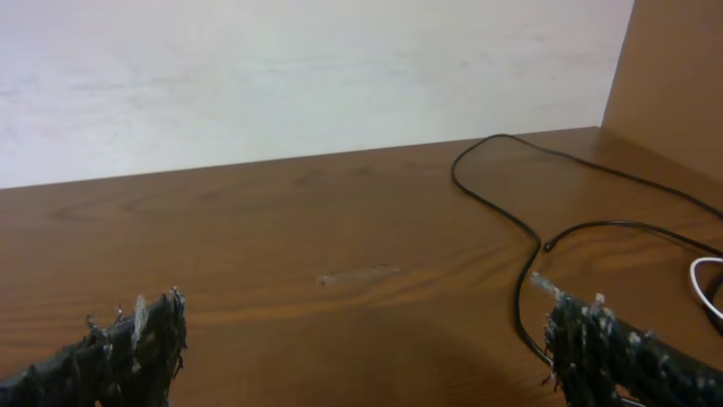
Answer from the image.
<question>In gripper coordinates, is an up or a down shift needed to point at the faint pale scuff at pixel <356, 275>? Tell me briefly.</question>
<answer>Go down.</answer>
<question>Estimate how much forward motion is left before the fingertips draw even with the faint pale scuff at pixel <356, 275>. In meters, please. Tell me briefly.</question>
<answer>About 0.229 m, forward only.</answer>
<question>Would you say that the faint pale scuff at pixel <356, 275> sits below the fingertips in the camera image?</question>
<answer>No.</answer>
